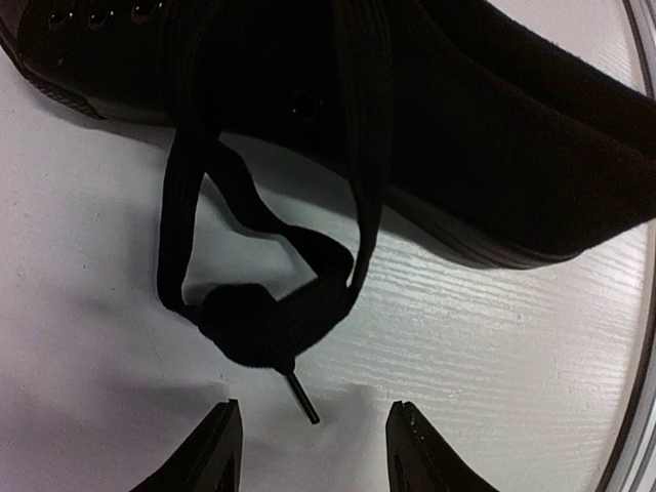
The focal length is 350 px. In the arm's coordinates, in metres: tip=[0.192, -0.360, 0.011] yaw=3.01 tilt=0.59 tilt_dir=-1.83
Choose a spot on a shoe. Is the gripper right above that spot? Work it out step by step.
Shoe: at (454, 118)
Where the gripper would land: (317, 403)
Gap right in the picture ≈ 0.026 m
Gap up in the picture ≈ 0.074 m
Picture right, in the arm's axes = (cos(yaw), sin(yaw)) = (cos(3.01), sin(3.01)) = (-0.991, 0.131)
Picture up, in the arm's axes = (-sin(yaw), cos(yaw)) = (-0.131, -0.991)
Move = gap right · picture right + gap up · picture up = 0.026 · (-0.991, 0.131) + 0.074 · (-0.131, -0.991) = (-0.035, -0.070) m
Goal = tip + move = (0.192, -0.360) + (-0.035, -0.070) = (0.157, -0.430) m
Length of the move = √((-0.035)² + (-0.070)²) = 0.078 m
Lined up (within 0.02 m)? 0.078 ≥ 0.02, so no
